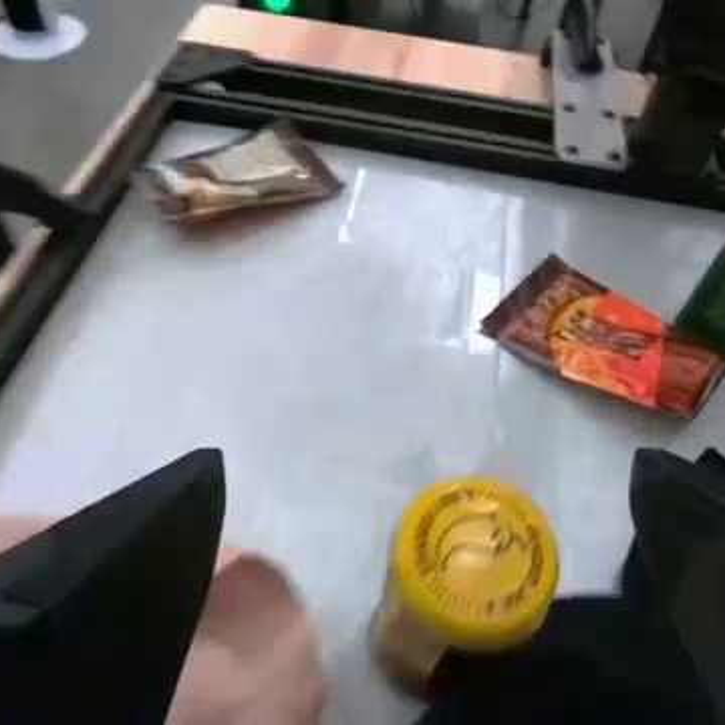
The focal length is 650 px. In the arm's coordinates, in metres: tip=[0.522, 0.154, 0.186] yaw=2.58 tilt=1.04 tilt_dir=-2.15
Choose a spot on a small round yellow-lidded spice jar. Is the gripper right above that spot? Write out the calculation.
Small round yellow-lidded spice jar: at (470, 581)
Going straight down, the gripper lands at: (385, 723)
Gap right in the image ≈ 0.019 m
Gap up in the image ≈ 0.015 m
Image right, in the arm's axes = (cos(yaw), sin(yaw)) = (cos(2.58), sin(2.58)) = (-0.846, 0.533)
Image up, in the arm's axes = (-sin(yaw), cos(yaw)) = (-0.533, -0.846)
Move = gap right × image right + gap up × image up = 0.019 × (-0.846, 0.533) + 0.015 × (-0.533, -0.846) = (-0.024, -0.003) m
Target = tip + move = (0.522, 0.154) + (-0.024, -0.003) = (0.498, 0.151) m
Distance to move = √((-0.024)² + (-0.003)²) = 0.024 m
Lined up (within 0.02 m)? 0.024 ≥ 0.02, so no
